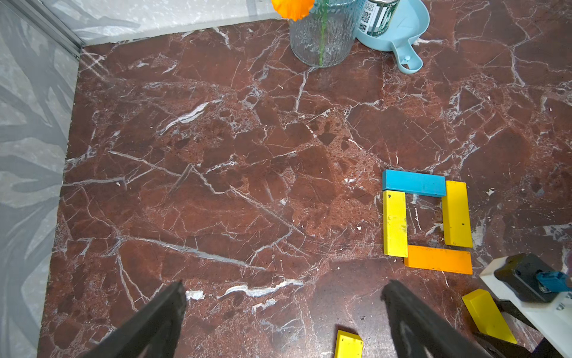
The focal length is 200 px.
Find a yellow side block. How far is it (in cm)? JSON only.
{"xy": [455, 202], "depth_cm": 30.2}
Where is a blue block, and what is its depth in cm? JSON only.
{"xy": [412, 183], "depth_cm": 31.1}
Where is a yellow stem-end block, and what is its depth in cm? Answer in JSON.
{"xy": [348, 343], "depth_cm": 25.9}
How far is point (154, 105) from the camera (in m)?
0.373
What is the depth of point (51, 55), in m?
0.402
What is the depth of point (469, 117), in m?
0.351
